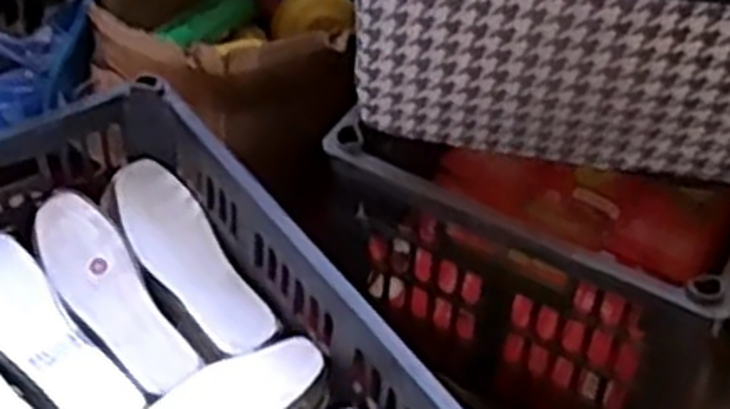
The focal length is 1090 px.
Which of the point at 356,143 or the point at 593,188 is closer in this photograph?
the point at 356,143

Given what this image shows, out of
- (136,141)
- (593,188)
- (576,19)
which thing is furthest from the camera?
(593,188)

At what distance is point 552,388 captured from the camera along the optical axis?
0.99 meters

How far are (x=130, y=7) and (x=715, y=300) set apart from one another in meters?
0.64

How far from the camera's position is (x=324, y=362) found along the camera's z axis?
838mm

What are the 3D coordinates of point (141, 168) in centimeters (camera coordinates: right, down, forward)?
(-20.2, -3.3, 97.7)

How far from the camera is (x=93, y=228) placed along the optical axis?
0.93m

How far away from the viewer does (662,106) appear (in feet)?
2.74

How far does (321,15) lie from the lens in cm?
112.4

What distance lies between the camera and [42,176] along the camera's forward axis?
945 mm

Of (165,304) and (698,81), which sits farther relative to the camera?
(165,304)

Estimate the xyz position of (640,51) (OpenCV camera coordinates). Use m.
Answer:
(0.199, -0.112, 0.804)

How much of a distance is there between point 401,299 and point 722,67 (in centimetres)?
36.6

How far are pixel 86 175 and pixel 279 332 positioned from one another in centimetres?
24.2

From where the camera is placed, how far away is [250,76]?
1.00 m

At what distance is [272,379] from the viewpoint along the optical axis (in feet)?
2.71

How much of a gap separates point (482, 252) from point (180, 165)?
276mm

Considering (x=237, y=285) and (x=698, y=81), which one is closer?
(x=698, y=81)

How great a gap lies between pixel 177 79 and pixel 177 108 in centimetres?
7.0

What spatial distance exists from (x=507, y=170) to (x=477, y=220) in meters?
0.27

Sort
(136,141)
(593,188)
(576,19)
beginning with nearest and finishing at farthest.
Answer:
(576,19)
(136,141)
(593,188)

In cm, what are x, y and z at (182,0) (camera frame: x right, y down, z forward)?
(-20.0, -22.3, 117.5)

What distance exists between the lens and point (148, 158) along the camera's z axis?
0.98 metres
